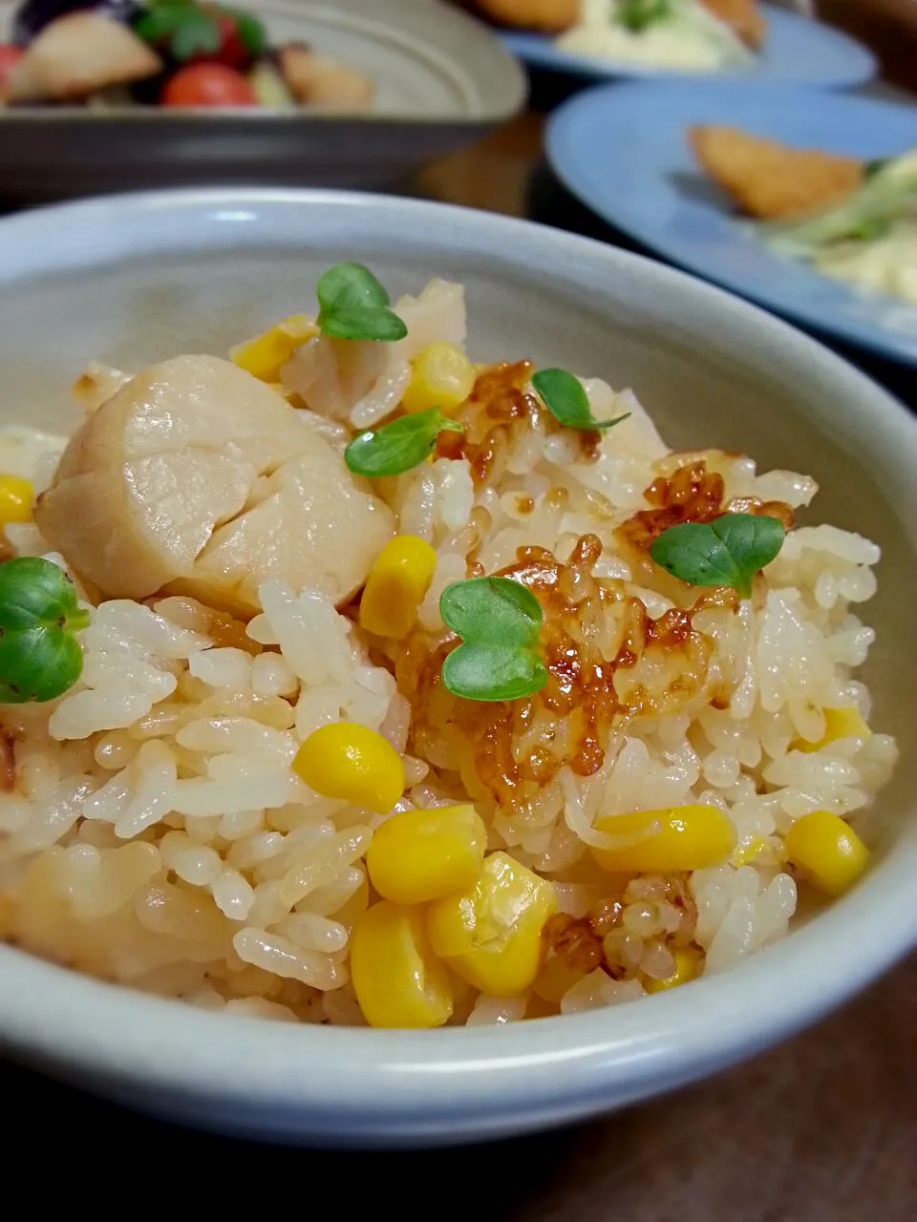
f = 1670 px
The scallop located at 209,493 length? 2.6 centimeters.
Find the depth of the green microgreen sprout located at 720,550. 12.9 centimeters.
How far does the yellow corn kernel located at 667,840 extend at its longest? 1.0 centimeters.
